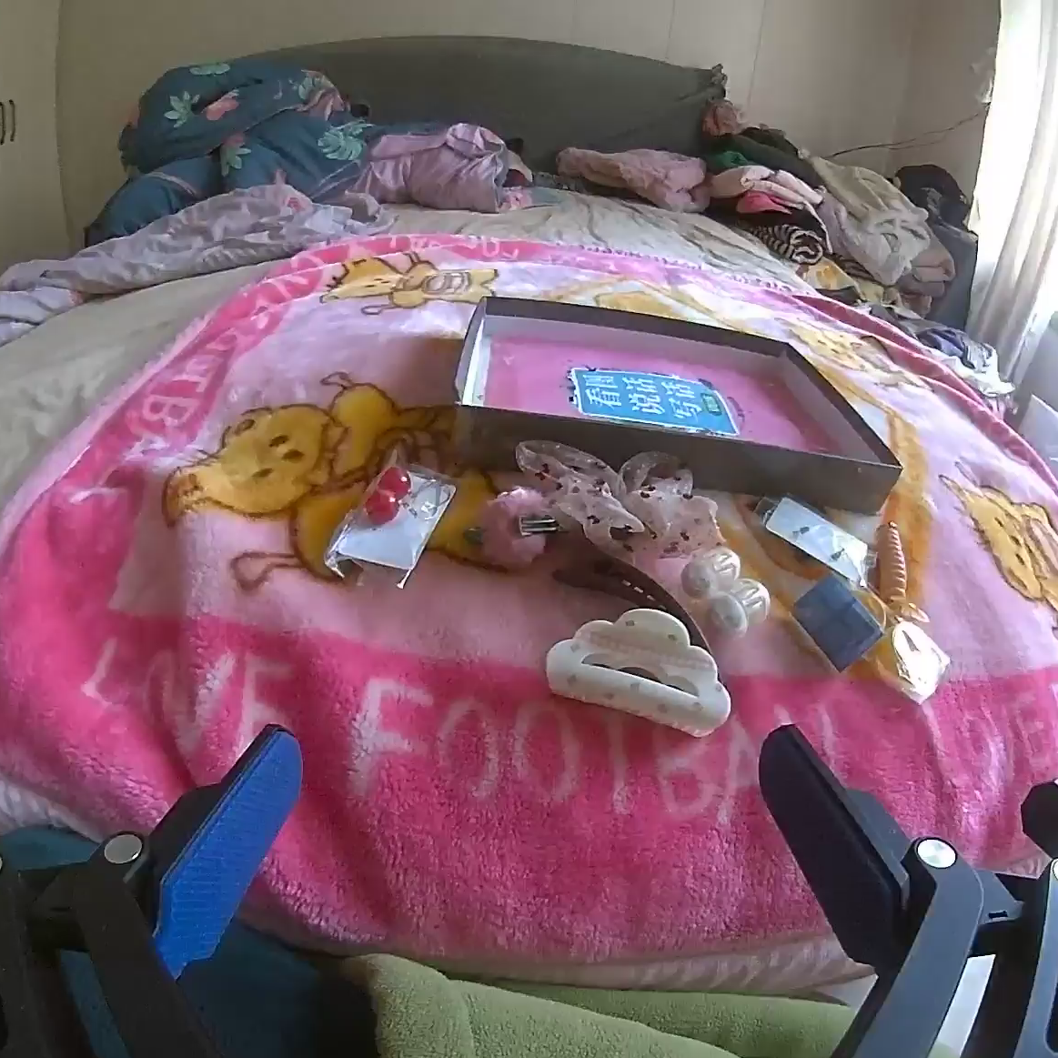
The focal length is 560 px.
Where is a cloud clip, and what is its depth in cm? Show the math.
Location: (639, 670)
Edge pixels: (564, 639), (724, 687)
Apparent span = √((724 − 564)² + (687 − 639)²) = 167 px
True span ≈ 6.8 cm
Distance from the camera = focal length × true span / apparent span = 560 × 6.8 / 167 = 22.8 cm
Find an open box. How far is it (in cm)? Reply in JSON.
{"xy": [673, 410], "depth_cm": 40.0}
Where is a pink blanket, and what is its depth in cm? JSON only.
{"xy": [437, 783], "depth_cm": 20.2}
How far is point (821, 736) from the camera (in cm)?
23.0
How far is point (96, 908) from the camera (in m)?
0.048
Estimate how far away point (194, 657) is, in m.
0.210
